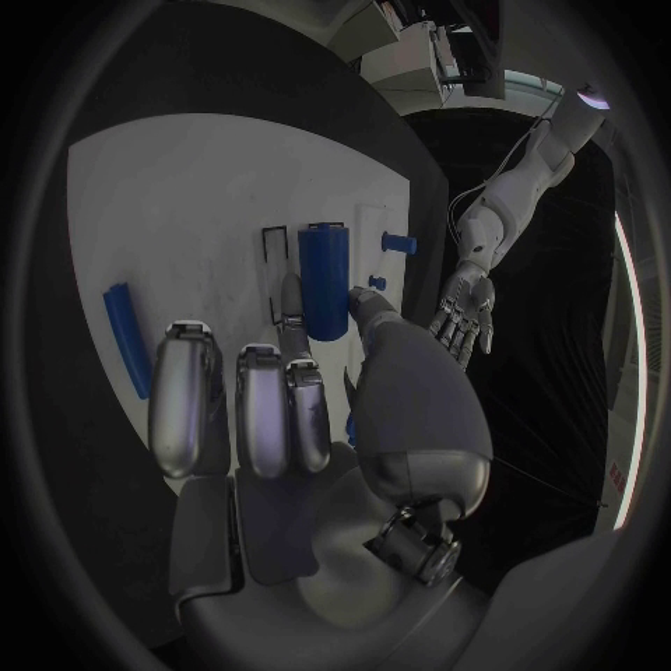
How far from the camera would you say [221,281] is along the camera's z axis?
11.3 centimetres

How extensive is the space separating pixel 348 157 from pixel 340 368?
20.0 cm

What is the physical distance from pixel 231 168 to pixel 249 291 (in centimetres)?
7.2

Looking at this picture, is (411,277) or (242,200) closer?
(242,200)

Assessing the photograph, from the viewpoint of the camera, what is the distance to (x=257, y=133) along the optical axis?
10.0 centimetres

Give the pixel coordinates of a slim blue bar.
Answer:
(123,337)

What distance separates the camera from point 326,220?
6.50 inches

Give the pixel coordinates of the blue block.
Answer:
[325, 280]

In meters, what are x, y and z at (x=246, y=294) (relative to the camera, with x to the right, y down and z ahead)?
(-0.062, -0.024, 0.129)

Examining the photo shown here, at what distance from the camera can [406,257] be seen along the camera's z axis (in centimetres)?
31.5

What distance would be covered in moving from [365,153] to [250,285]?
0.184 m

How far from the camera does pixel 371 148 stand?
18.7 cm

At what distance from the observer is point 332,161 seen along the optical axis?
152 mm

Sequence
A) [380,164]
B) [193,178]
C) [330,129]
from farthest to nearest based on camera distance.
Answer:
[380,164] > [330,129] > [193,178]

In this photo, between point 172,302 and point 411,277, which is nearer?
point 172,302

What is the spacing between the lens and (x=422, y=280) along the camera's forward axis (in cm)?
41.6

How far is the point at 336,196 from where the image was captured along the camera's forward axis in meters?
0.167

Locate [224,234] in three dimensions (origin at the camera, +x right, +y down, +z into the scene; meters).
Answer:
(-0.071, -0.054, 0.106)

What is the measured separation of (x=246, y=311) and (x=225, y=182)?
75 millimetres
